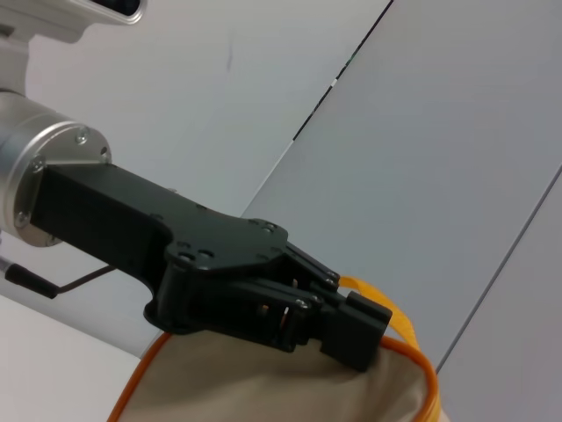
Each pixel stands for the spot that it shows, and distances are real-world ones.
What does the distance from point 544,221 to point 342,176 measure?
0.925 ft

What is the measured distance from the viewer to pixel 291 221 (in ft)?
2.655

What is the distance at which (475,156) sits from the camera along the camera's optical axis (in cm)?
69.6

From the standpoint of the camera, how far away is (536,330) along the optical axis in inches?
23.17

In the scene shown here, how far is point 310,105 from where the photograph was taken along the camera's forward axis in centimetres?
86.3

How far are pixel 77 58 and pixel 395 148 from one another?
1.428 ft

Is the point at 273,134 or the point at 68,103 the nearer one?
the point at 68,103

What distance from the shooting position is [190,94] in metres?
0.768

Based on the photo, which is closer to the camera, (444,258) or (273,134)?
(444,258)

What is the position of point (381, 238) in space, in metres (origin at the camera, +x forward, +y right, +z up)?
(0.718, 0.128, -0.036)

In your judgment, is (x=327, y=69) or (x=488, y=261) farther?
(x=327, y=69)

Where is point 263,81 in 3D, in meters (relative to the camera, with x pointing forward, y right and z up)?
(0.818, -0.035, 0.201)

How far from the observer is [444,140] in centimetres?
72.2

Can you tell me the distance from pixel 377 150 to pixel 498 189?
177mm

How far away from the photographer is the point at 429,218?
2.285ft

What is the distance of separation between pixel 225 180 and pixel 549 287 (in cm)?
48.2

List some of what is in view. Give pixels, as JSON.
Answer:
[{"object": "bag", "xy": [263, 387]}]

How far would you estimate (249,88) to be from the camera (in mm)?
815
